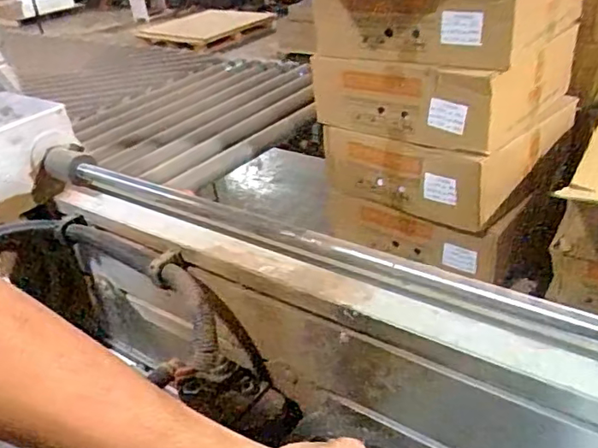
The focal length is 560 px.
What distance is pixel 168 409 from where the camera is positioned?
32.6 cm

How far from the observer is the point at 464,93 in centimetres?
108.3

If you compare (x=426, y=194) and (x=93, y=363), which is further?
(x=426, y=194)

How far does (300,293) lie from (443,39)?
73.3 cm

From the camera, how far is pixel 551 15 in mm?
1116

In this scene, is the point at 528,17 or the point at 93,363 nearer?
the point at 93,363

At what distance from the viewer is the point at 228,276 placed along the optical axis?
557 mm

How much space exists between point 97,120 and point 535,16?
1.470 metres

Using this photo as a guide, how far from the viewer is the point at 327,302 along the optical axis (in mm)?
478

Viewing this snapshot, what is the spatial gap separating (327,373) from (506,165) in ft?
2.665

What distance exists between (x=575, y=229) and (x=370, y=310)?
798 millimetres

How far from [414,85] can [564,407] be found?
0.872m

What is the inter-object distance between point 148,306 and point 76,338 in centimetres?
37.9

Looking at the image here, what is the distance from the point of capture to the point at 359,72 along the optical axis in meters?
1.235

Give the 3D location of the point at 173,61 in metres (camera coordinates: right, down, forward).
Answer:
(-0.507, -0.657, 2.248)

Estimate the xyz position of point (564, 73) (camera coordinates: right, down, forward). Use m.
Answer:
(0.598, -0.338, 1.256)

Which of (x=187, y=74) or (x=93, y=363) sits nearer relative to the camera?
(x=93, y=363)

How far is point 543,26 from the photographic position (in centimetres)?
109.9

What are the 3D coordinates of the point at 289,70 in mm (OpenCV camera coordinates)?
(-30, -498, 1806)

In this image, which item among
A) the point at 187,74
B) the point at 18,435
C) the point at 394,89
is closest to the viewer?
the point at 18,435

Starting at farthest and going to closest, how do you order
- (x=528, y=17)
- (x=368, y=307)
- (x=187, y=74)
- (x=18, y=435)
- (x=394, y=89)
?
(x=187, y=74), (x=394, y=89), (x=528, y=17), (x=368, y=307), (x=18, y=435)

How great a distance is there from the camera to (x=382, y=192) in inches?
52.79

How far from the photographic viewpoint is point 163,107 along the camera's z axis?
6.071ft
